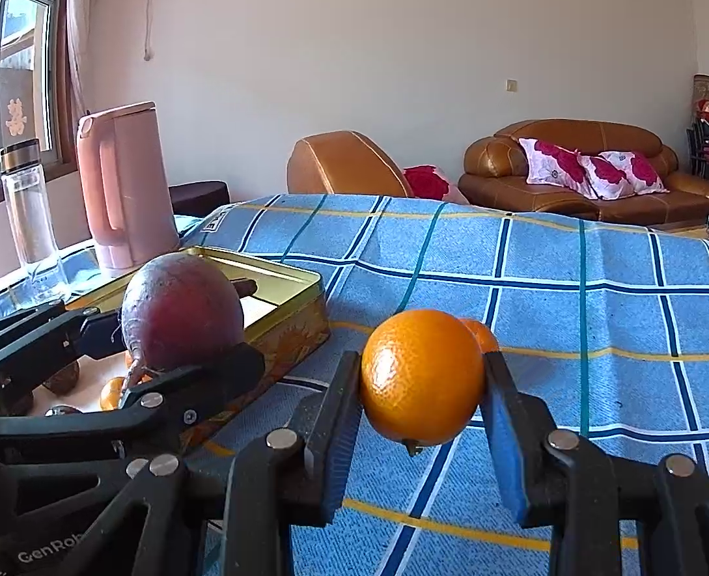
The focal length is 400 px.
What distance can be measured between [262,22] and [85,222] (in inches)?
63.80

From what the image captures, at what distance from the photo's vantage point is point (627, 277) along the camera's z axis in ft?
0.965

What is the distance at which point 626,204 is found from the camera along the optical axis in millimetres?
1977

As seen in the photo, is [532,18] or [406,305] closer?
[406,305]

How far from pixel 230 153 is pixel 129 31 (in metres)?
1.144

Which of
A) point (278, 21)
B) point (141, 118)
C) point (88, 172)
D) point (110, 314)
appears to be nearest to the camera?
point (110, 314)

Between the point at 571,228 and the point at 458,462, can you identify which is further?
the point at 571,228

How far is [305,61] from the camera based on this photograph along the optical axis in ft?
7.265

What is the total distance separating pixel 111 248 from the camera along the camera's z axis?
1.559 feet

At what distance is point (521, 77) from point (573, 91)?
521mm

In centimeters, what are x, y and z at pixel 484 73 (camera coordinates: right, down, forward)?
(87.1, -151.1, 240.9)

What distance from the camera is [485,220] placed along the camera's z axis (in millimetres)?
380

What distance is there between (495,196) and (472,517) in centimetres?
225.8

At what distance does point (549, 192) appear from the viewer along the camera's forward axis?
1962mm

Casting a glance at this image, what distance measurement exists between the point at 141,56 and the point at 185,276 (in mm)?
2707

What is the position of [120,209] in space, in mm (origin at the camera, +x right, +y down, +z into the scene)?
(-314, -96, 458)

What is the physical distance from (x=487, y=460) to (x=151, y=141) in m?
0.536

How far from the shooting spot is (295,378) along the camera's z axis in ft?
0.928

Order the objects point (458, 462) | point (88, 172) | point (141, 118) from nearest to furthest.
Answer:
1. point (458, 462)
2. point (88, 172)
3. point (141, 118)

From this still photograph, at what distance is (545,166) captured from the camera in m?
2.108

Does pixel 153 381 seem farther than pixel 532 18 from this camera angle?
No

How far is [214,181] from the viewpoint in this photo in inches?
92.54

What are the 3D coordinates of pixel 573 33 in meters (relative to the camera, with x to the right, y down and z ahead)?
(1.667, -2.018, 2.331)
